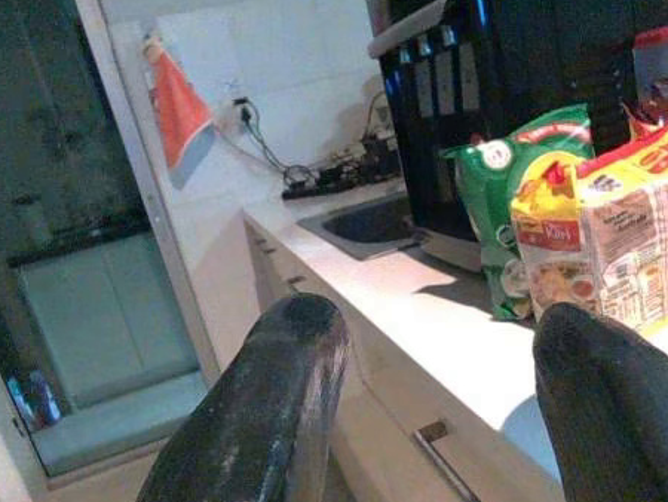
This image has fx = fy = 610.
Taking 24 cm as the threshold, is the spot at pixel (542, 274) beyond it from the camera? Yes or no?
Yes.
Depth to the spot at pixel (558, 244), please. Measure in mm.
Estimated at 420 mm.
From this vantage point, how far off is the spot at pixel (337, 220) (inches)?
It's about 45.3 in away.
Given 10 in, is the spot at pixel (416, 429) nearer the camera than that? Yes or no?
No.
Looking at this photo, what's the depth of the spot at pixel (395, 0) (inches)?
Roughly 28.4 in.
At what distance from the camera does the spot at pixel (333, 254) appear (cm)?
The spot at pixel (333, 254) sits about 92.1 cm away.
